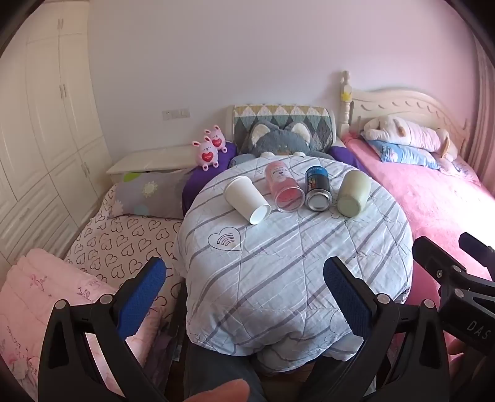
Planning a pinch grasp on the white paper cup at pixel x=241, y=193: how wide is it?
5.9 centimetres
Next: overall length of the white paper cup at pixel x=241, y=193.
10.6 centimetres
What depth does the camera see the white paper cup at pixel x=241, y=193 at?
38.9 centimetres
